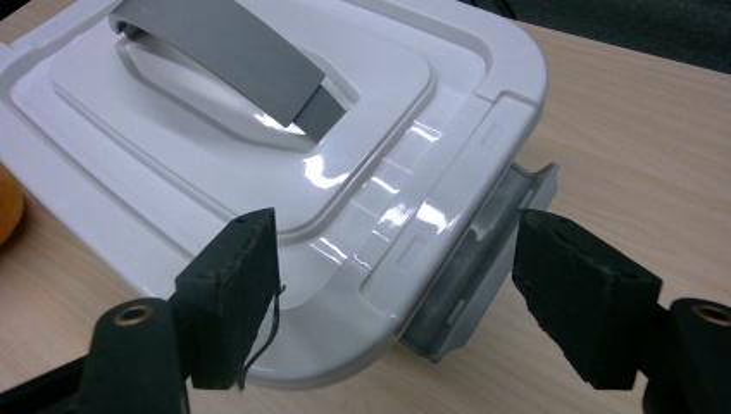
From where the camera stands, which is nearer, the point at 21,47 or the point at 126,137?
the point at 126,137

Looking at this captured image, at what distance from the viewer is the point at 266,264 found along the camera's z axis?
3.27 inches

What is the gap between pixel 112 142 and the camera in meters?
0.15

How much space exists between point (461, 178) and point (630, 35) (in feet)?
4.60

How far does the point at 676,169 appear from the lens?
0.26 metres

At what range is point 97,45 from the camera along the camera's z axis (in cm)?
17.9

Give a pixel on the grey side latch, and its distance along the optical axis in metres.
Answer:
[481, 250], 0.140 metres

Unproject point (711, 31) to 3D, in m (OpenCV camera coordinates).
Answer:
(1.043, -0.527, 1.126)

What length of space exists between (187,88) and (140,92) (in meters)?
0.02

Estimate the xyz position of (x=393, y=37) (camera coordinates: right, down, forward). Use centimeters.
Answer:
(1.3, -7.7, 17.0)

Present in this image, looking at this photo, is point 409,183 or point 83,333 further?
point 83,333

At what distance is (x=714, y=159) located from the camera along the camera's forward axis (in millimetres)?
262

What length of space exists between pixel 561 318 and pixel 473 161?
0.214 ft

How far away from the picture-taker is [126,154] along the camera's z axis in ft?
0.49

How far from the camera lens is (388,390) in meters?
0.21

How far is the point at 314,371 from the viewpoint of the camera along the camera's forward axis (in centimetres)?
10.3

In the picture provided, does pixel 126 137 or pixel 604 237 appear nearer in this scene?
pixel 126 137

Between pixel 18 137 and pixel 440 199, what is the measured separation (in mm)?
174
